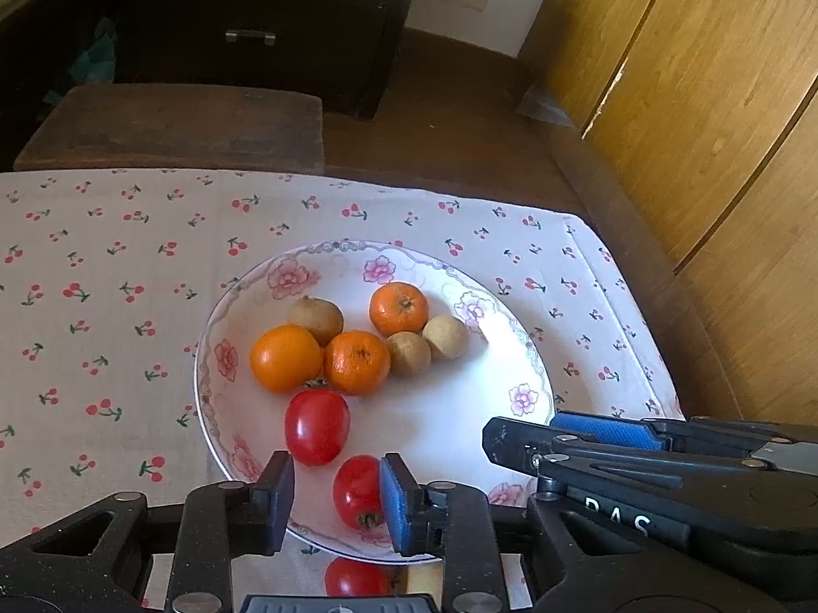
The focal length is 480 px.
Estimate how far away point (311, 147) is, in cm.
39.6
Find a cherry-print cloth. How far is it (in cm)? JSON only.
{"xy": [18, 382], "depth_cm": 22.0}
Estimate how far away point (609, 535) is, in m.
0.077
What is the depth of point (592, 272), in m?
0.368
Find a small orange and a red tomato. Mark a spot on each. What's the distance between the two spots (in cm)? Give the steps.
Small orange: pixel (286, 356), depth ≈ 23.0 cm
Red tomato: pixel (318, 413), depth ≈ 21.5 cm
Offset in the image plane ≈ 3.0 cm
Depth offset = 23.0 - 21.5 = 1.5 cm
Distance = sqrt(offset in the image plane^2 + depth offset^2) = sqrt(3.0^2 + 1.5^2) = 3.4 cm
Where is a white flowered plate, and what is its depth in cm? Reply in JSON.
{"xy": [431, 419], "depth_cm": 25.5}
